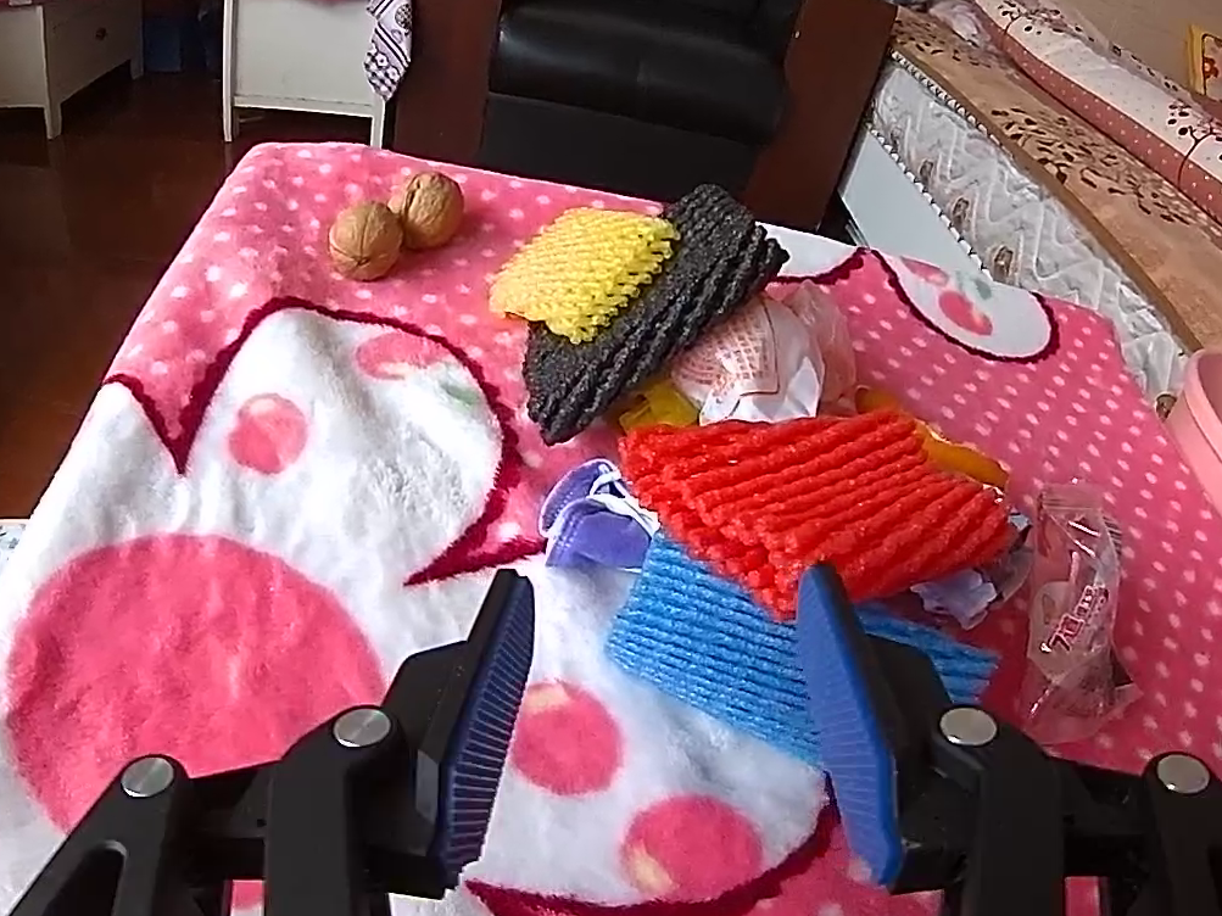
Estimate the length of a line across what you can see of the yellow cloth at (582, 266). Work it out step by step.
Physical size ≈ 5.2 cm
Edge pixels: (531, 320), (633, 213)
Apparent size = √((633 - 531)² + (320 - 213)²) = 148 px
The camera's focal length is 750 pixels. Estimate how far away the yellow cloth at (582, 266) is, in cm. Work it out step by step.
Depth = focal length · physical size / apparent size = 750 · 5.2 / 148 = 26.4 cm
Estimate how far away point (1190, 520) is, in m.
0.305
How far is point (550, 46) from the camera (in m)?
1.249
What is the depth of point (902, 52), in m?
1.271
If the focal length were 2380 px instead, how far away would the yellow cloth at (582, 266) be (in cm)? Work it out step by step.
Depth = focal length · physical size / apparent size = 2380 · 5.2 / 148 = 83.6 cm
